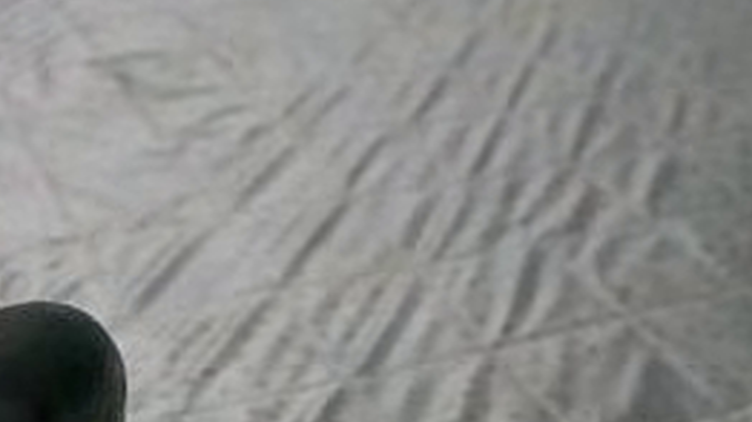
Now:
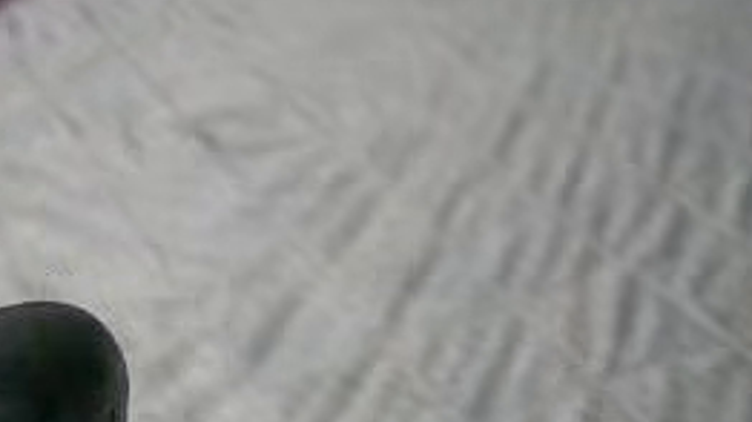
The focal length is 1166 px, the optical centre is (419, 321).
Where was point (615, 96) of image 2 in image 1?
[539, 71]
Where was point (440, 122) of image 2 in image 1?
[361, 81]
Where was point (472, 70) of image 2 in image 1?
[399, 33]
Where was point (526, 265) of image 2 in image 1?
[432, 229]
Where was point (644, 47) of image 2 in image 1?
[573, 26]
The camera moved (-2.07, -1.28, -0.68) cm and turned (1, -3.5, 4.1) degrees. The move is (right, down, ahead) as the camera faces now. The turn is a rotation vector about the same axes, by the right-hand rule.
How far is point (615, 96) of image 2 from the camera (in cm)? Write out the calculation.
Same point in image 1: (539, 71)
Lens distortion: small
Corrected for the turn = (539, 71) rotated by (-1, 3.5, -4.1) degrees = (593, 80)
Parallax in x = 593 - 615 = -22 px
Pixels from centre = 593 - 419 = 174 px
Depth = (focal length * move right - pixels from centre * move ahead) / parallax = (1166 * (-2.07) - 174 * (-0.68)) / (-22) = (-2413.62 - (-118.32)) / (-22) = -2295.3 / (-22) = 104.3 cm
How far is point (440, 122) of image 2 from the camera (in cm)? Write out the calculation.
Same point in image 1: (361, 81)
Lens distortion: small
Corrected for the turn = (361, 81) rotated by (-1, 3.5, -4.1) degrees = (416, 105)
Parallax in x = 416 - 440 = -24 px
Pixels from centre = 416 - 419 = -3 px
Depth = (focal length * move right - pixels from centre * move ahead) / parallax = (1166 * (-2.07) - (-3) * (-0.68)) / (-24) = (-2413.62 - 2.04) / (-24) = -2415.66 / (-24) = 100.7 cm
